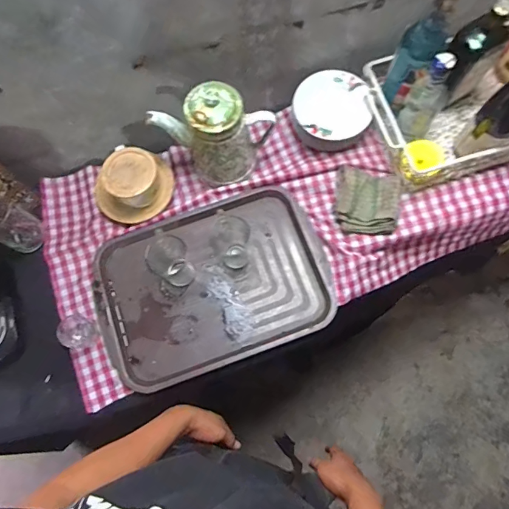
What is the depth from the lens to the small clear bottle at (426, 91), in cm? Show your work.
Edge pixels: (455, 55), (403, 137)
Real size across the line of sight ≈ 17.0 cm
Size in pixels = √((455 − 403)² + (137 − 55)²) = 97 px
Focal length ≈ 420 px
Distance = focal length × real size / size in pixels = 420 × 17.0 / 97 = 73.6 cm
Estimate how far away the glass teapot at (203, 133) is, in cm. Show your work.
Edge pixels: (186, 95), (255, 167)
Real size across the line of sight ≈ 18.5 cm
Size in pixels = √((255 − 186)² + (167 − 95)²) = 100 px
Distance = focal length × real size / size in pixels = 420 × 18.5 / 100 = 77.7 cm
